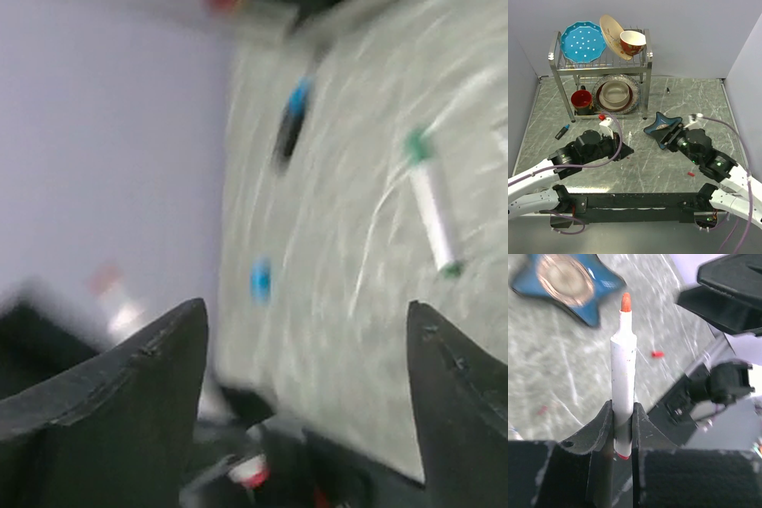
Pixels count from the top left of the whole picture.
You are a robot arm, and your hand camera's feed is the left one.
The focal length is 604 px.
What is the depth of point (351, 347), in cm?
55.6
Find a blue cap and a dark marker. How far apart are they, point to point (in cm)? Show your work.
Blue cap: pixel (259, 282), depth ≈ 70.0 cm
Dark marker: pixel (291, 127), depth ≈ 64.9 cm
Difference across the image ≈ 17.4 cm
Depth difference = 70.0 − 64.9 = 5.1 cm
Straight-line distance = √(difference across the image² + depth difference²) = √(17.4² + 5.1²) = 18.1 cm
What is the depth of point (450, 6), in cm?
46.6
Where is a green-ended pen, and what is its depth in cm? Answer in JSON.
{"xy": [434, 202], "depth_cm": 46.3}
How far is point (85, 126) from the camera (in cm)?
75.4
